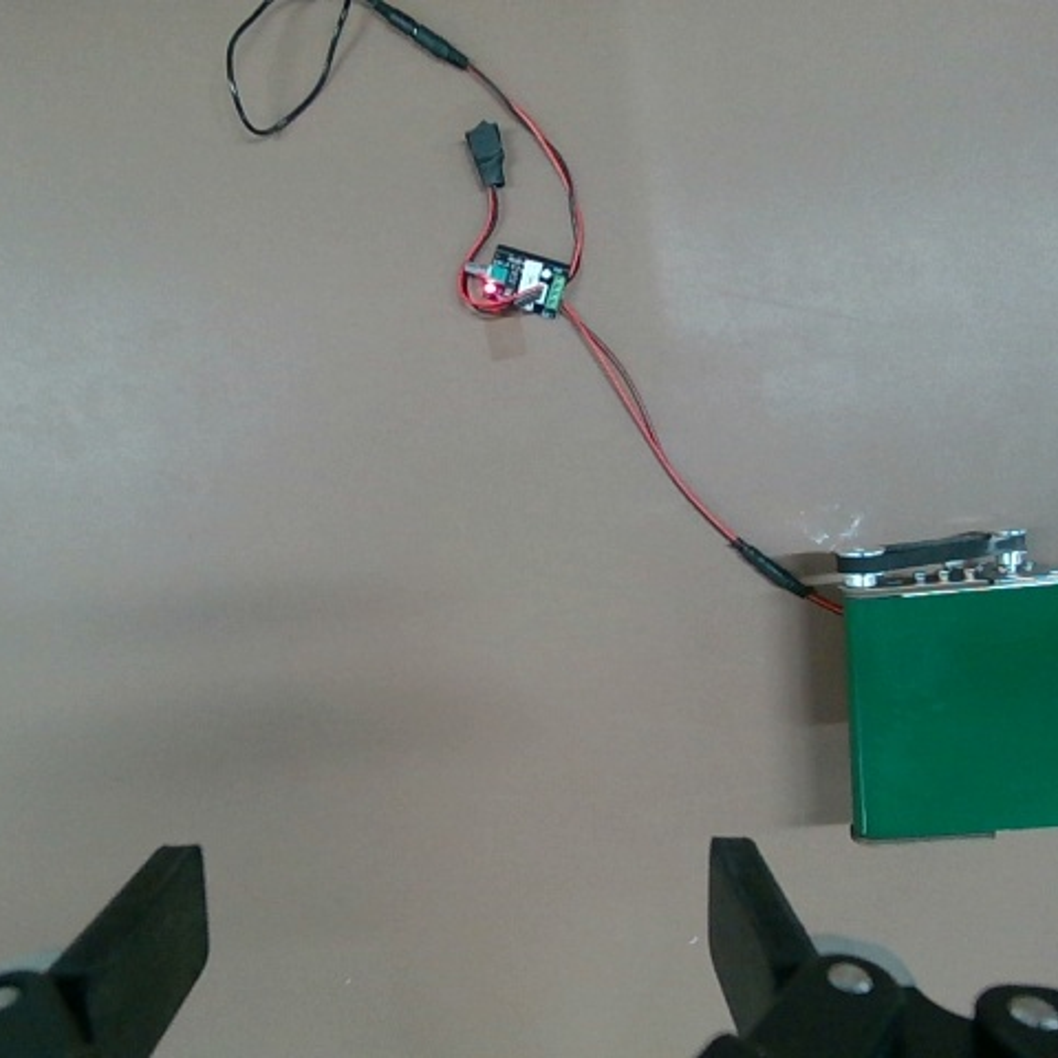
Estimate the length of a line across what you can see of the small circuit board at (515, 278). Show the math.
Real span ≈ 5.1 cm
Edge pixels: (488, 270), (563, 293)
Span in pixels = √((563 − 488)² + (293 − 270)²) = 78 px
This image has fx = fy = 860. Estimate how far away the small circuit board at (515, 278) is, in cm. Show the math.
Distance = focal length × real span ÷ span in pixels = 860 × 5.1 ÷ 78 = 56.2 cm
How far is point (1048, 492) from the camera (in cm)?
55.4
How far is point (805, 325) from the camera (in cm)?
54.9
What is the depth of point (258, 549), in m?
0.583
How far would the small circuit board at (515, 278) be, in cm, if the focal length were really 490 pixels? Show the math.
Distance = focal length × real span ÷ span in pixels = 490 × 5.1 ÷ 78 = 32.0 cm
